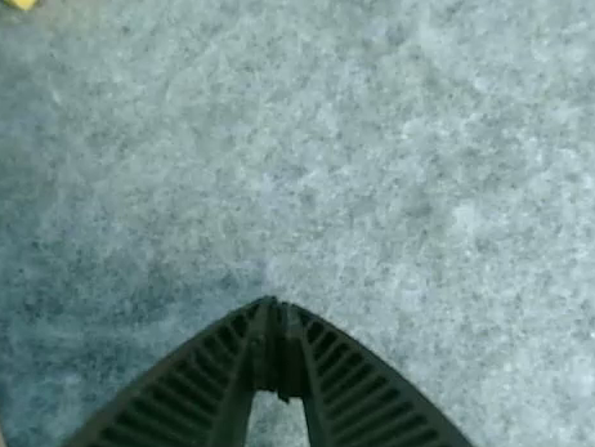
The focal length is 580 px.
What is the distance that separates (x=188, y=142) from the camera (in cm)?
14.3

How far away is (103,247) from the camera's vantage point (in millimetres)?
142

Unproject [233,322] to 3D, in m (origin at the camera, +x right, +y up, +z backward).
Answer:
(-0.013, -0.020, -0.116)

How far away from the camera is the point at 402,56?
0.14 m

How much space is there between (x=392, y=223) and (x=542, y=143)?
0.04m

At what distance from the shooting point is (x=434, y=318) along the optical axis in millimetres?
135

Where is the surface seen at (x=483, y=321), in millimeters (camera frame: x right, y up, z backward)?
(43, -23, -134)

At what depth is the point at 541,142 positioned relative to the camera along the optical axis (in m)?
0.14

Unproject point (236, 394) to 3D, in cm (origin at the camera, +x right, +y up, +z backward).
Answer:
(-1.0, -2.9, -9.9)

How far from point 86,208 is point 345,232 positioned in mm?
63

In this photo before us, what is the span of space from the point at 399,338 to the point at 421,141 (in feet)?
0.15

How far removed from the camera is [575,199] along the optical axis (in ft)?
0.44

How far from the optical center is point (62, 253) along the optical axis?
142mm

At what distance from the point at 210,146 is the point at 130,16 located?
1.56 inches

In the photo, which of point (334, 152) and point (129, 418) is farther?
point (334, 152)

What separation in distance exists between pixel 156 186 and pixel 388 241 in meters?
0.06

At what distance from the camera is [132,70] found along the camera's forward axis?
0.478 feet

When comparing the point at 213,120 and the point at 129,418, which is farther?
the point at 213,120

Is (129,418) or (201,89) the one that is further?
(201,89)

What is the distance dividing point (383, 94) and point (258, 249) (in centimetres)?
4.8

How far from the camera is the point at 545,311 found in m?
0.13
